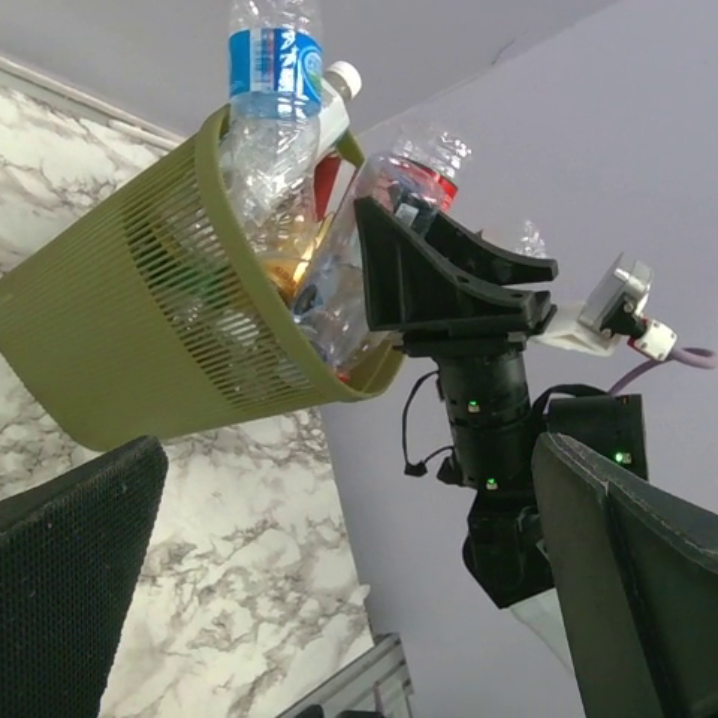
Is the arm lined up on the blue label, give or take 0.04 m?
A: No
B: Yes
A
Left/right offset of the olive-green plastic bin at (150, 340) with respect to the end effector?
A: 0.16 m right
B: 0.16 m left
B
How far back from the lens is the blue label?
A: 0.41 m
B: 0.23 m
A
